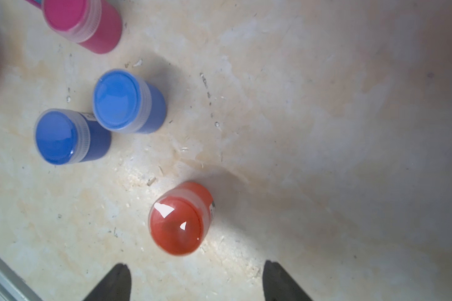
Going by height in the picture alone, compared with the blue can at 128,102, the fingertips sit lower.
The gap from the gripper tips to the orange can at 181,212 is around 0.024 m.
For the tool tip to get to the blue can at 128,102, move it 0.039 m to the left, 0.057 m up and 0.049 m forward.
